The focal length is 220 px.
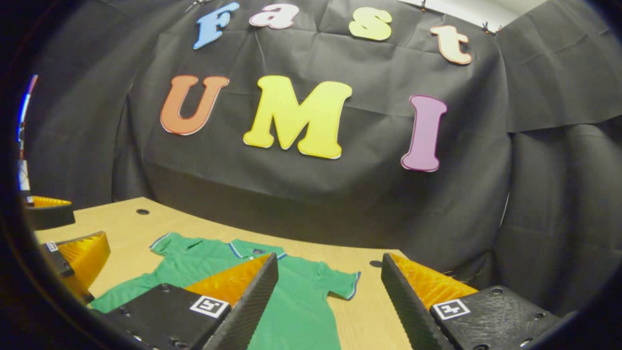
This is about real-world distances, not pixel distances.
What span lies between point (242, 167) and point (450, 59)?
1.034 metres

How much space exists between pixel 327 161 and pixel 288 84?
36.0 centimetres

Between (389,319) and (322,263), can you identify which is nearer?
(389,319)

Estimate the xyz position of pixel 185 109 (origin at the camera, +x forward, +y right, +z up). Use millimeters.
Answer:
(733, -528, 292)

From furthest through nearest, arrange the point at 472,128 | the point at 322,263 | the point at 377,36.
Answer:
1. the point at 377,36
2. the point at 472,128
3. the point at 322,263

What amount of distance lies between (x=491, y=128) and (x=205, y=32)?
145.1 centimetres

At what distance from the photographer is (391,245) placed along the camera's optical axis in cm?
76.4

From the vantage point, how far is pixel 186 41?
2.410ft

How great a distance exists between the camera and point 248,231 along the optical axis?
2.489 ft

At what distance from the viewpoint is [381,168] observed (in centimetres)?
69.4

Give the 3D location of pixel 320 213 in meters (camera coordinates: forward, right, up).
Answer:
(0.741, 0.032, -0.156)

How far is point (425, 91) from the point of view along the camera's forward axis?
2.260ft

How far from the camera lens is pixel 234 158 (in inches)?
28.76

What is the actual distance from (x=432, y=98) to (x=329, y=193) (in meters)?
0.558

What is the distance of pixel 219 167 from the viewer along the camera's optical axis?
0.729m

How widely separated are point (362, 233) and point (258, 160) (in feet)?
1.583

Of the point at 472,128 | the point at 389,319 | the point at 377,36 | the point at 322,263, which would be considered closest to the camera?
the point at 389,319

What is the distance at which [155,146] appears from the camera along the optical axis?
0.726 m

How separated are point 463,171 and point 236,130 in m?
0.874

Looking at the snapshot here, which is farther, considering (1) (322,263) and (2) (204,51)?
(2) (204,51)

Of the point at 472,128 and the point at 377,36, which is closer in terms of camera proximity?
the point at 472,128

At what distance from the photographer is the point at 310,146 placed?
72.1 cm

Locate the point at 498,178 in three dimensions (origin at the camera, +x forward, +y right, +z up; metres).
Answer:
(0.620, 0.756, -0.032)
